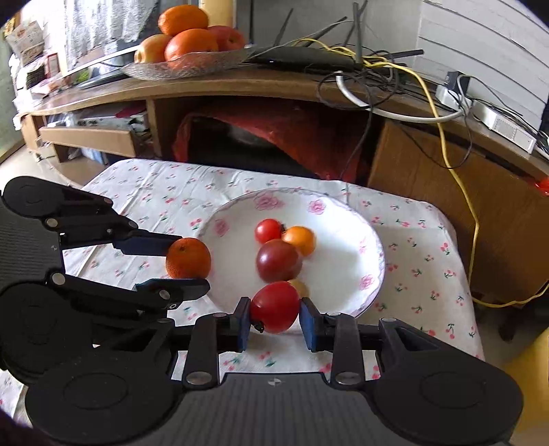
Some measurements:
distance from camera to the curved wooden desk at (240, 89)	304mm
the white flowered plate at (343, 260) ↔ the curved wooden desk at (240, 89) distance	264mm
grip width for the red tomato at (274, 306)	26mm
